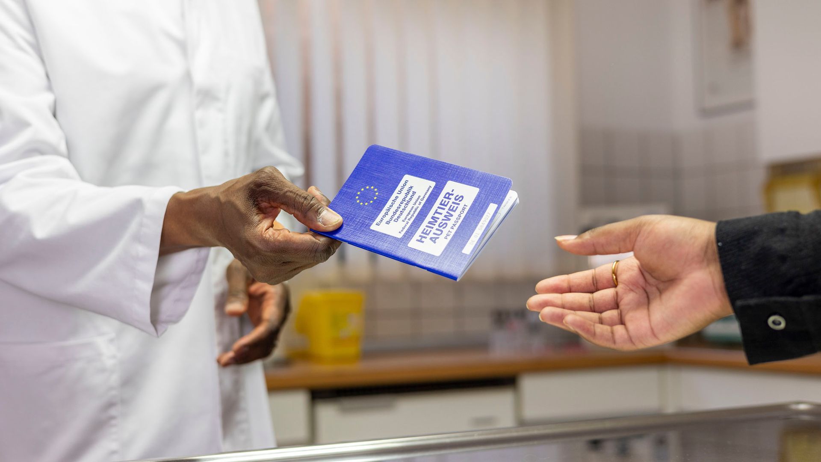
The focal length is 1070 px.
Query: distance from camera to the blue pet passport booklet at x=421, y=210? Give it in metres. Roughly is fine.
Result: 0.94 m
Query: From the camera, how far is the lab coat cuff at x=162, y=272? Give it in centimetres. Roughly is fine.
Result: 100 cm
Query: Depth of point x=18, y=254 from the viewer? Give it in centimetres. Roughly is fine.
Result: 98 cm
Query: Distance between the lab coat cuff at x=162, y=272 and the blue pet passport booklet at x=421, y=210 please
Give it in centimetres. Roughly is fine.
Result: 26 cm
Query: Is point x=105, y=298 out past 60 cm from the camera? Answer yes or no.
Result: yes
